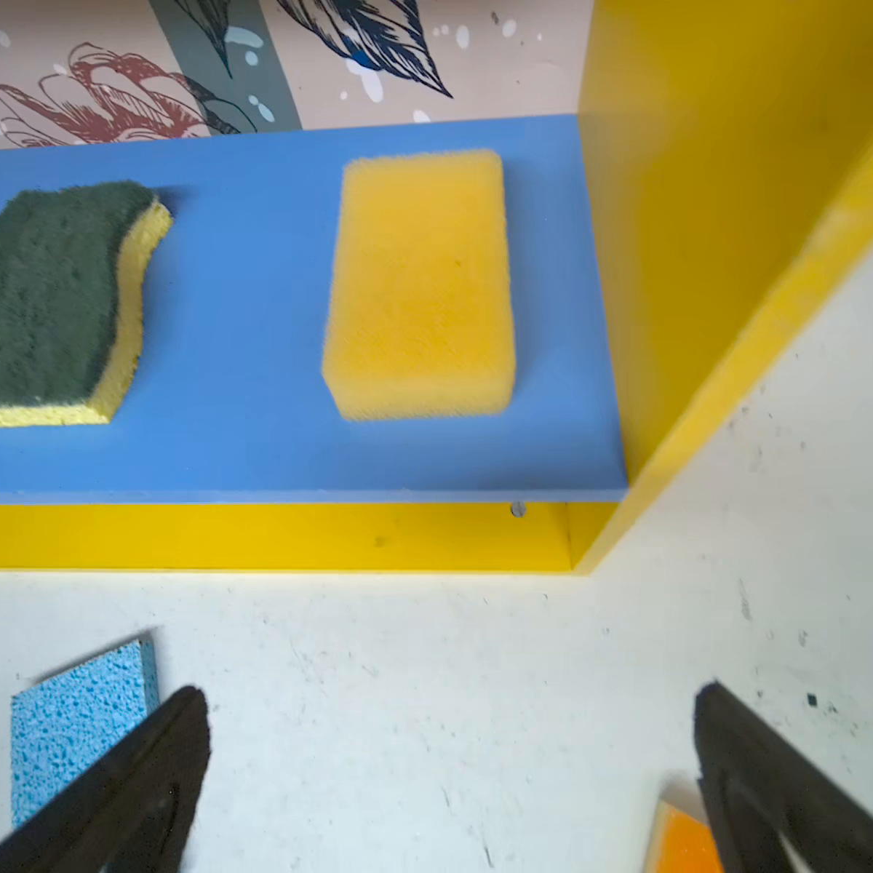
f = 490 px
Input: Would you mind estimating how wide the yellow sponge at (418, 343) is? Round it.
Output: 0.07 metres.
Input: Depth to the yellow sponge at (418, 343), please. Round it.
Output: 0.17 metres.
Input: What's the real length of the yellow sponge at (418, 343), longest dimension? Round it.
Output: 0.11 metres.
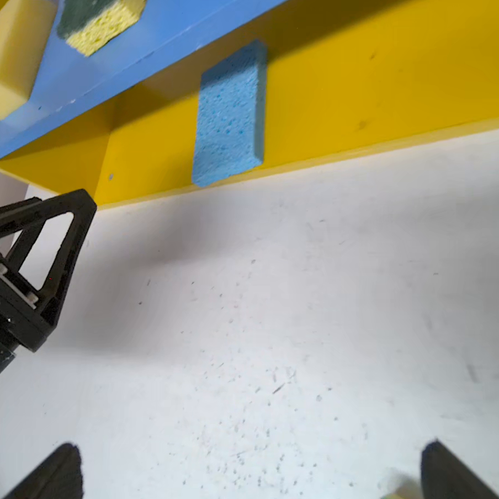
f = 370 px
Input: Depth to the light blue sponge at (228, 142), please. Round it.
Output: 0.33 metres.
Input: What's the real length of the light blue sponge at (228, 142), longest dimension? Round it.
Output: 0.12 metres.
